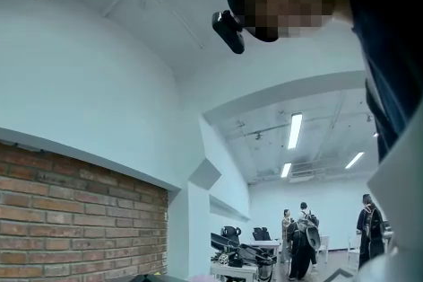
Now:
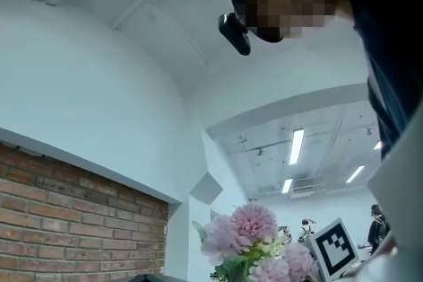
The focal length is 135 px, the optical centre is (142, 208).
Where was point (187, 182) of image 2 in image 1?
[186, 169]
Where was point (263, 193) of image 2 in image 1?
[262, 177]
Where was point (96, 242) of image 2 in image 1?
[100, 232]
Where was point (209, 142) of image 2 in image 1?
[206, 127]
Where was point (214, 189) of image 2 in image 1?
[213, 174]
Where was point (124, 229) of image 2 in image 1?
[125, 217]
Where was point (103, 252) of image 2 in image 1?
[107, 241]
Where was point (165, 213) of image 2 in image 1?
[165, 200]
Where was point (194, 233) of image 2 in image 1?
[194, 218]
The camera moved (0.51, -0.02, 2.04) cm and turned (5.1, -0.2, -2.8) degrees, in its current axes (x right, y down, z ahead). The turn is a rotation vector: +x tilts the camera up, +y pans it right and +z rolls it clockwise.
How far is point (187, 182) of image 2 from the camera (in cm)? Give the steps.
Same point in image 1: (186, 169)
Lens distortion: small
Corrected for the turn = (186, 169) rotated by (-5.1, 0.2, 2.8) degrees = (187, 184)
Shift in y = 184 − 182 = 2 px, too small to triangulate
Depth ≈ 99.8 cm
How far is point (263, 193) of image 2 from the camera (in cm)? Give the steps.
Same point in image 1: (262, 177)
Lens distortion: too large to triangulate
Depth ≈ 390.3 cm
